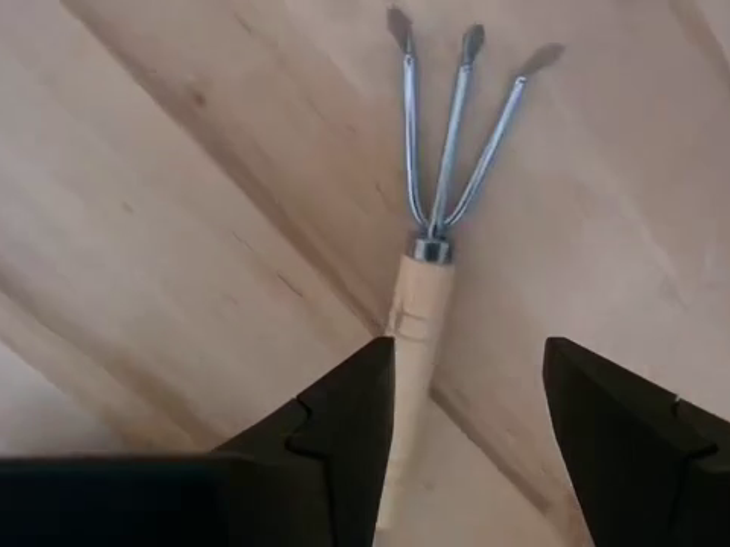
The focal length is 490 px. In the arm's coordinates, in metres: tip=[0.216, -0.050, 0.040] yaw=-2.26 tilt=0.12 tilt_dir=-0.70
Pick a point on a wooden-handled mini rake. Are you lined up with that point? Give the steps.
Wooden-handled mini rake: pixel (426, 274)
Going straight down, the gripper lands at: (459, 298)
Offset right in the picture: about -0.010 m
Offset up in the picture: about 0.011 m
Picture right, in the arm's axes = (cos(yaw), sin(yaw)) = (cos(-2.26), sin(-2.26)) = (-0.636, -0.772)
Picture up, in the arm's axes = (-sin(yaw), cos(yaw)) = (0.772, -0.636)
Move = offset right * picture right + offset up * picture up = -0.010 * (-0.636, -0.772) + 0.011 * (0.772, -0.636) = (0.015, 0.001) m
Goal = tip + move = (0.216, -0.050) + (0.015, 0.001) = (0.231, -0.049) m
Distance to move = sqrt(0.015^2 + 0.001^2) = 0.015 m
Lined up (within 0.02 m)? 0.015 < 0.02, so yes
